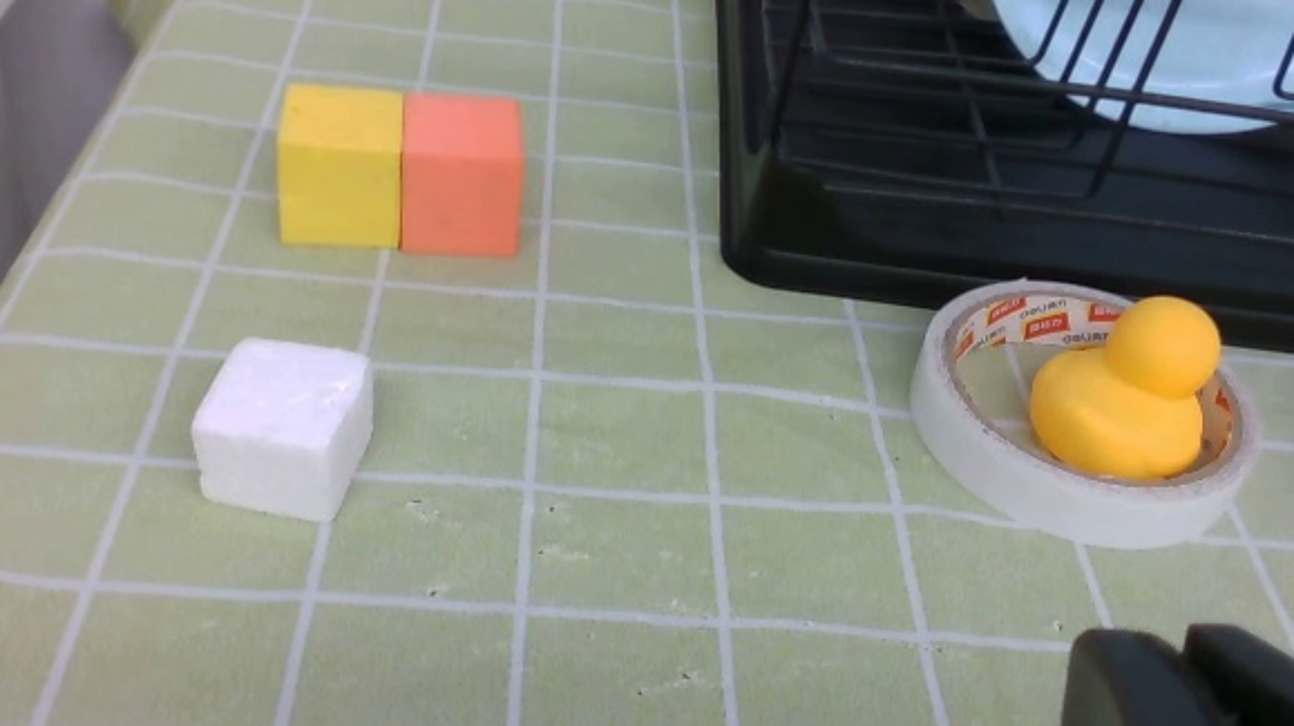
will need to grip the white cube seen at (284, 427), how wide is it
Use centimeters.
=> 4.5
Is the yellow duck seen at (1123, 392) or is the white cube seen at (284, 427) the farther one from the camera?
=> yellow duck
